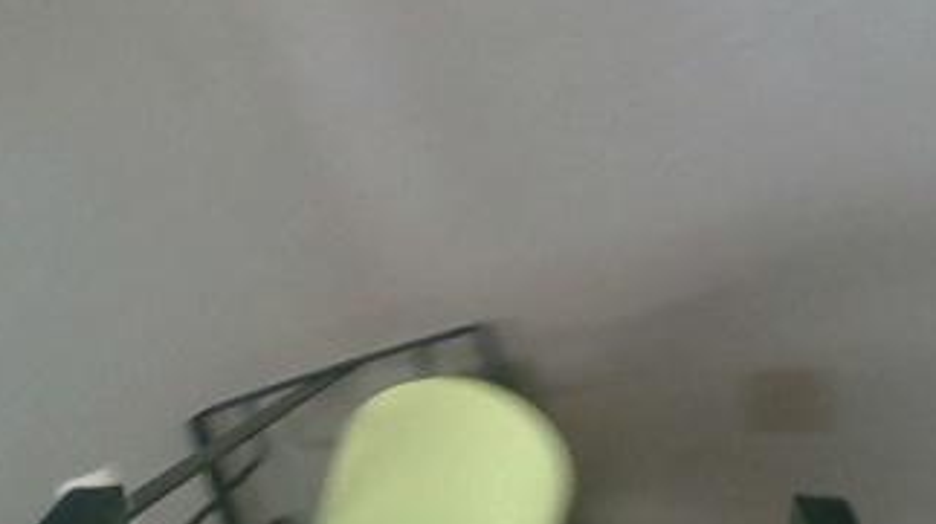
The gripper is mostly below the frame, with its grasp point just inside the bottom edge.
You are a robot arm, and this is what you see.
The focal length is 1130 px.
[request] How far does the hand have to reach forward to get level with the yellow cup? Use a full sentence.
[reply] The approach-axis offset between the TCP and the yellow cup is 12.8 centimetres.
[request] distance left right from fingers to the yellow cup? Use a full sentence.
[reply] For the fingers to line up with the yellow cup, the hand should shift 1.3 centimetres left.
